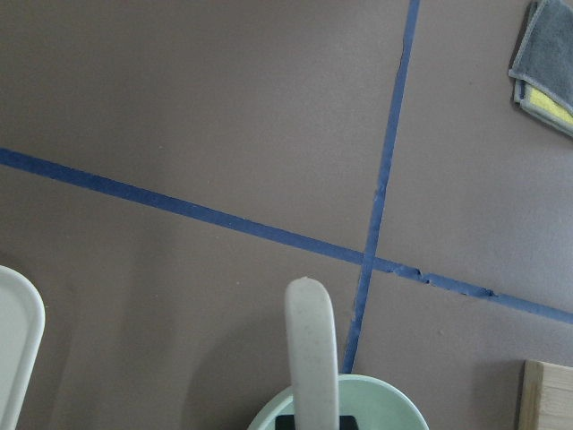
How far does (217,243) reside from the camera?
0.29 metres

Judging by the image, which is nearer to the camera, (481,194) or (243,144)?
(243,144)

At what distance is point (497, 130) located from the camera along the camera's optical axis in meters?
0.39

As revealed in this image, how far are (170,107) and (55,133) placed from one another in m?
0.07

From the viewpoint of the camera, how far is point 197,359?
10.96 inches

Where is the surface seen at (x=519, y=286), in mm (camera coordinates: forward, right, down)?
(383, 214, 63)

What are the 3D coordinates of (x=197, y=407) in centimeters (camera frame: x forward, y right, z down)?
(27.5, -5.9, 12.5)

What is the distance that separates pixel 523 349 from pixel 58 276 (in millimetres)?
383

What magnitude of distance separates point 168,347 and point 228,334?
40mm

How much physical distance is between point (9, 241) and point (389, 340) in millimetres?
274

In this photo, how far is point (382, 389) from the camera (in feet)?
0.86

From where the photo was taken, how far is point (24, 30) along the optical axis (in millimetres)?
264

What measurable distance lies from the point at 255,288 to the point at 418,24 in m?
0.28

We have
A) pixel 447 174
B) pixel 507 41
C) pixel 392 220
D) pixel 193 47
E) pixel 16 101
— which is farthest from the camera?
pixel 507 41

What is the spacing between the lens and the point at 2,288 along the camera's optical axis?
0.24 meters

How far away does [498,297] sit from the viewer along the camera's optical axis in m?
0.37

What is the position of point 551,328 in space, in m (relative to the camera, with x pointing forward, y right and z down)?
(0.391, 0.249, 0.104)

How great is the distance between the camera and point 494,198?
1.258ft

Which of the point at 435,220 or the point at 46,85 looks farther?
the point at 435,220

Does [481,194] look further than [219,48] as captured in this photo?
Yes

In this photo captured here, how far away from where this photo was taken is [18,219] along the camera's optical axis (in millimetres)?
252

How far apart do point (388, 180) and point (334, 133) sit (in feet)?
0.20

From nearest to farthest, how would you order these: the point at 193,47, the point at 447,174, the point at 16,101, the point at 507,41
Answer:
1. the point at 16,101
2. the point at 193,47
3. the point at 447,174
4. the point at 507,41
